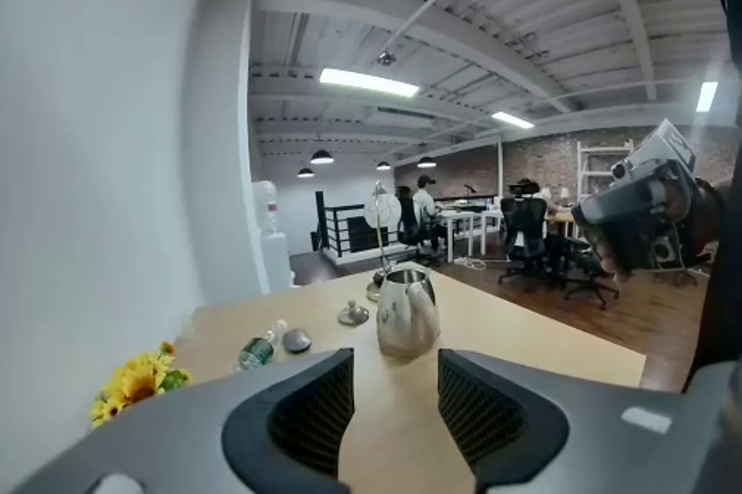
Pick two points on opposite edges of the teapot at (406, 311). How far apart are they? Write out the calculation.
Actual span ≈ 13.7 cm
Edge pixels: (376, 311), (438, 311)
Span in the image = 438 − 376 = 62 px
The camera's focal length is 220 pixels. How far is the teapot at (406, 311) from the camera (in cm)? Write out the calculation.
Depth = focal length × actual span ÷ span in the image = 220 × 13.7 ÷ 62 = 48.6 cm
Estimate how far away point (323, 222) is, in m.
4.249
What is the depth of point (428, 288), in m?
0.477
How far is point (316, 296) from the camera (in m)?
0.800
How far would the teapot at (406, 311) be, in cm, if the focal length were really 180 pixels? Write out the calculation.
Depth = focal length × actual span ÷ span in the image = 180 × 13.7 ÷ 62 = 39.8 cm
